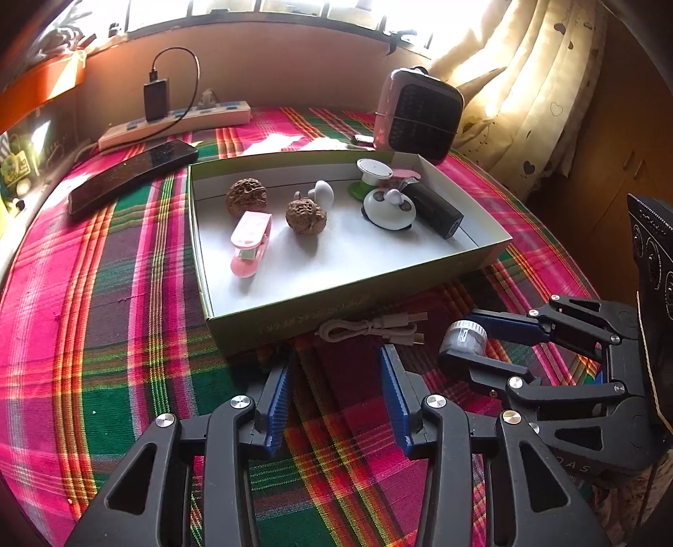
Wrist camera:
Input: Which vertical rule-of-thirds line is the black phone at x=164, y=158 farther from: left or right?
Output: Right.
Input: Keeping the round white gadget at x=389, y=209 visible while masking the black phone, from which side of the image should a card slide in: left or right?
Output: Left.
Input: A shout from the camera bounces off each object. Which of the round white gadget or the pink clip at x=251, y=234 sends its echo back quicker?
Output: The pink clip.
Input: Does reaching the round white gadget with the camera take a longer move than reaching the pink clip?
Output: Yes.
Input: Spin the picture a full turn in its own plane. Which side of the round white gadget is the pink clip on then, left or right?
Output: Left.
